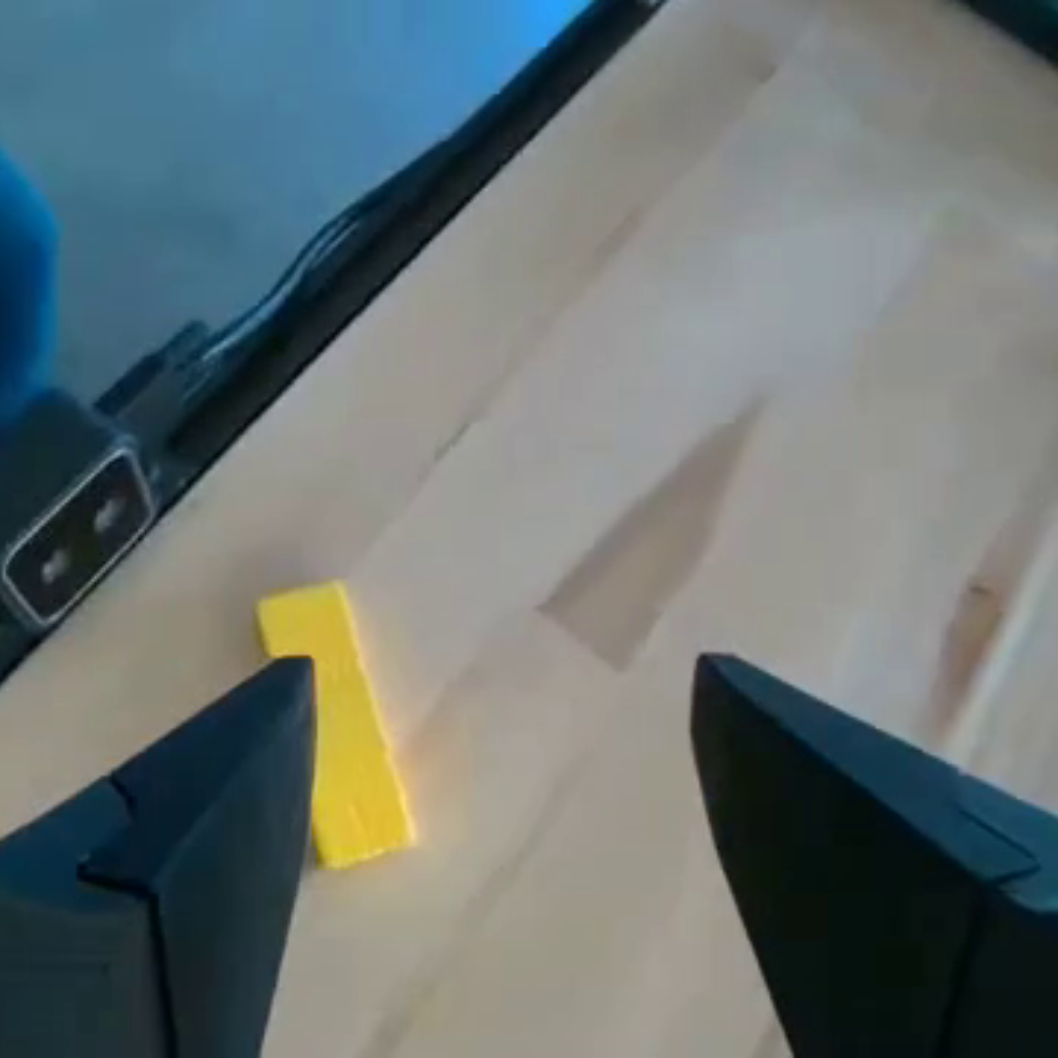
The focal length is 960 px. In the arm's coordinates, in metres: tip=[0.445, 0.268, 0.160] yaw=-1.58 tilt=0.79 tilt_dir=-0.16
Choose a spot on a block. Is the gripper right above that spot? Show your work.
Block: at (339, 730)
Where the gripper would land: (380, 837)
Offset right in the image ≈ -0.011 m
Offset up in the image ≈ 0.027 m
Image right, in the arm's axes = (cos(yaw), sin(yaw)) = (cos(-1.58), sin(-1.58)) = (-0.009, -1.000)
Image up, in the arm's axes = (-sin(yaw), cos(yaw)) = (1.000, -0.009)
Move = offset right * image right + offset up * image up = -0.011 * (-0.009, -1.000) + 0.027 * (1.000, -0.009) = (0.027, 0.011) m
Target = tip + move = (0.445, 0.268) + (0.027, 0.011) = (0.472, 0.279) m
Distance to move = sqrt(0.027^2 + 0.011^2) = 0.029 m
Lined up (within 0.02 m)? 0.029 >= 0.02, so no
